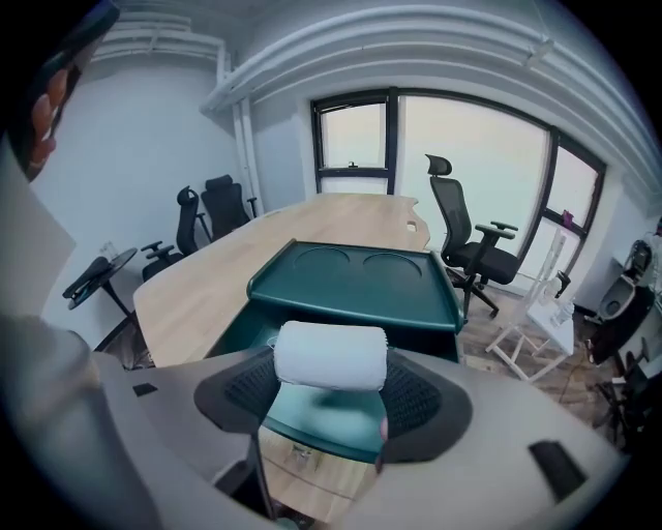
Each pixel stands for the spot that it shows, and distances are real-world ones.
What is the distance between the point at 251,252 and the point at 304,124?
1.790 metres

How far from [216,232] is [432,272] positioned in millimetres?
2106

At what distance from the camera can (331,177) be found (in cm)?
176.7

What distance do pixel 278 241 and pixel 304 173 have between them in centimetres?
151.7

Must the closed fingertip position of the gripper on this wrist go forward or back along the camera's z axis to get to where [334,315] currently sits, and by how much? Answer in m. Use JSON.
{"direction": "forward", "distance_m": 0.050}

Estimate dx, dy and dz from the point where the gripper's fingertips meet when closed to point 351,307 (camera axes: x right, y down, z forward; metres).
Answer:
(0.027, -0.011, 0.052)

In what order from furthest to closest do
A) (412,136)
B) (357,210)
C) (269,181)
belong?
(269,181) > (412,136) > (357,210)

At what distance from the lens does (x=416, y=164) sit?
130.1 centimetres

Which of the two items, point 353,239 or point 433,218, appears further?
point 433,218

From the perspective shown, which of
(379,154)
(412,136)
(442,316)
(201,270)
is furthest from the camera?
(379,154)

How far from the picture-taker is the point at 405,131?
116.6cm

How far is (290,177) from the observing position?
5.492 feet

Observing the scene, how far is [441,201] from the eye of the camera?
930mm

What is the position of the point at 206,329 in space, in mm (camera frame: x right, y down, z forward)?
(-209, 104, 208)

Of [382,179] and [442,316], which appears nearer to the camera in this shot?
[442,316]

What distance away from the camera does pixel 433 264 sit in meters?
0.201

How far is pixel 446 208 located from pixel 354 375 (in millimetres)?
1294

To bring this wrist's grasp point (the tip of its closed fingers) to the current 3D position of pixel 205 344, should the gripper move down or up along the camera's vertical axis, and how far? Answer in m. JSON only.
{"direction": "down", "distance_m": 0.066}

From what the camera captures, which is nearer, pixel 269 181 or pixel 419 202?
pixel 419 202

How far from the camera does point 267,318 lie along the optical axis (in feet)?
0.673

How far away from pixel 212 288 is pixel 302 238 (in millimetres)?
278

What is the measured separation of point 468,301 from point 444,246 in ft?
1.537

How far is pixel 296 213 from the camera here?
70.9 cm

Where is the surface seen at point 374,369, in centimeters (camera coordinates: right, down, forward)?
(2.4, 5.6, 7.5)

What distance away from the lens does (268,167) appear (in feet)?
5.568

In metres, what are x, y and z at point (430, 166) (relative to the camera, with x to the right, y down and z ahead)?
(0.760, -0.776, 0.945)

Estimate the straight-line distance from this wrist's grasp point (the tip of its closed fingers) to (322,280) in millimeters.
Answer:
95
